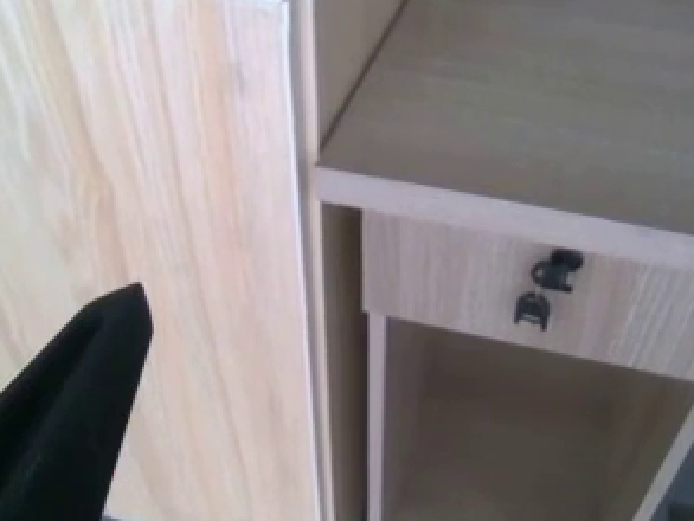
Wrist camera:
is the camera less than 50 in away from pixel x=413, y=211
yes
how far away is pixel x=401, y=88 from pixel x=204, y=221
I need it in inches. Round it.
6 in
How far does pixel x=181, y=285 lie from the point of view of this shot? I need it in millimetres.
596 mm
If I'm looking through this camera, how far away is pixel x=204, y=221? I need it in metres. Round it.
0.55 m
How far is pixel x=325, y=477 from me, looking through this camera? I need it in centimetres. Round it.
74 cm
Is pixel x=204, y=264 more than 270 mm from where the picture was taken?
yes
